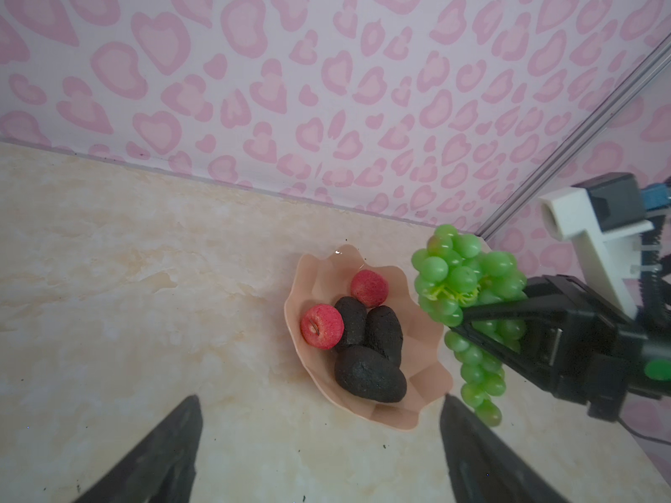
Input: Which one is closer up, the spot at pixel (206, 184) or the spot at pixel (250, 373)?
Output: spot at pixel (250, 373)
Input: Quick one: depth of the spot at pixel (367, 210) (centimetres)? A rough figure will do. Number only.
Output: 73
Input: What distance is the spot at pixel (410, 32) from the camera at (centimetres)? A rough figure will do. Number only.
Output: 48
Input: Judging from the image, how far is the spot at pixel (206, 184) from the spot at pixel (367, 210) (centimetres)? A rough figure will do. Number only.
Output: 39
Input: Depth to the spot at pixel (167, 108), please. Use centimetres. A rough figure will do. Number only.
Output: 45
Input: In three-dimensional space, how far apart are the spot at pixel (410, 32) and the spot at pixel (250, 373) (centimetres)? A rough figure will do. Number only.
Output: 55
